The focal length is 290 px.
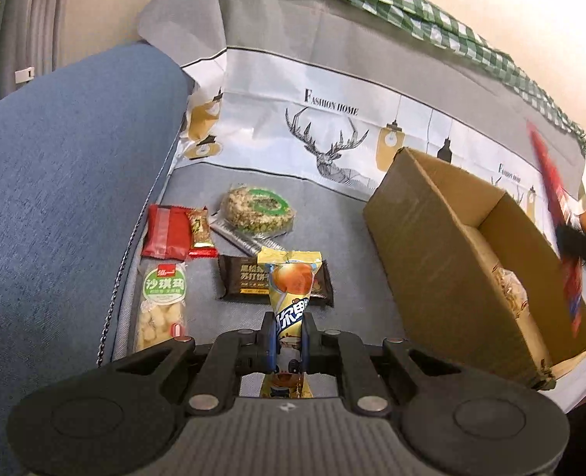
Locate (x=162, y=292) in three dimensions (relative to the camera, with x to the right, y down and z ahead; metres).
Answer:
(-0.110, 0.045, 0.220)

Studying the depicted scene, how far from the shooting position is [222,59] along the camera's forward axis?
16.22 inches

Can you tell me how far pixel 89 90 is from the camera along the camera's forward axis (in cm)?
18.1

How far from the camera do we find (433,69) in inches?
21.06

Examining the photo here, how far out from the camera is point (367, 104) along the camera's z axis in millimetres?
561

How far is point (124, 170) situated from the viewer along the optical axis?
0.200 m

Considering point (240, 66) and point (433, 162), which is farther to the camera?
point (240, 66)

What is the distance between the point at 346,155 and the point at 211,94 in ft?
0.988

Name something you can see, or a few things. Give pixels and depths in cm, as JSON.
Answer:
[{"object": "open cardboard box", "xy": [433, 254], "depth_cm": 28.5}, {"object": "round green-labelled cake", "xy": [259, 208], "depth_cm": 33.3}, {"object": "small red-gold candy", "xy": [200, 233], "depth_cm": 29.9}, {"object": "yellow snack packet", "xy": [291, 285], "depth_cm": 14.4}, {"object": "red packet", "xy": [167, 231], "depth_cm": 28.4}, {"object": "dark cracker bar", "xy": [240, 281], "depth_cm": 26.2}]

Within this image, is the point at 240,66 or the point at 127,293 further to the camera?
the point at 240,66

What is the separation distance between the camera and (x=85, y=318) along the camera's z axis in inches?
5.39

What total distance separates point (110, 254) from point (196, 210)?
0.487 feet

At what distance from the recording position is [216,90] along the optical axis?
16.72 inches

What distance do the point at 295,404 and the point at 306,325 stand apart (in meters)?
0.064

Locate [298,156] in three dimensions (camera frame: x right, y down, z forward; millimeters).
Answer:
(10, -155, 530)

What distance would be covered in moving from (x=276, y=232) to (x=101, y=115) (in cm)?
22.5

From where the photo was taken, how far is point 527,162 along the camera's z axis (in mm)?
699

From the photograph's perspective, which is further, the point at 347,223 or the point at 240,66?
the point at 240,66
